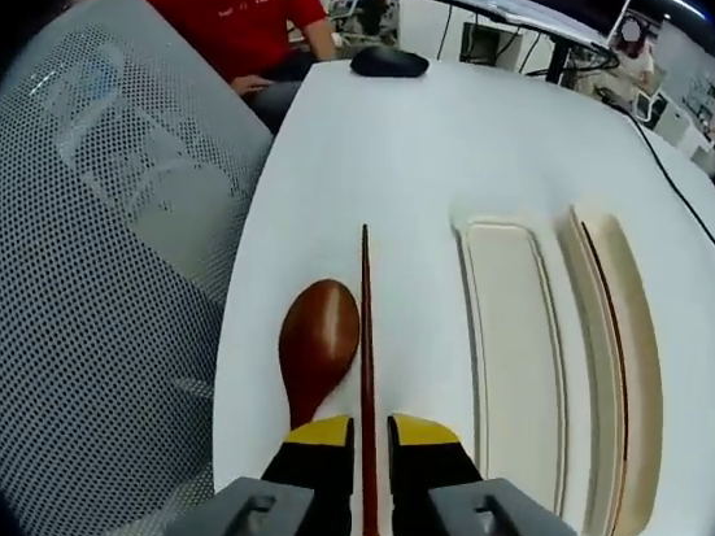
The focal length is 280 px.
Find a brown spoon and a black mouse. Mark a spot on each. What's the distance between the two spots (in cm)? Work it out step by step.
Brown spoon: at (321, 325), depth ~ 13.3 cm
Black mouse: at (375, 61), depth ~ 25.2 cm
Gap across the image ~ 30.9 cm
Depth gap = 25.2 - 13.3 = 11.9 cm
Distance = sqrt(gap across the image**2 + depth gap**2) = sqrt(30.9**2 + 11.9**2) = 33.1 cm
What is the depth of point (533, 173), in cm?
18.5
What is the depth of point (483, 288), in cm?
14.7
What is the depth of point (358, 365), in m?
0.136
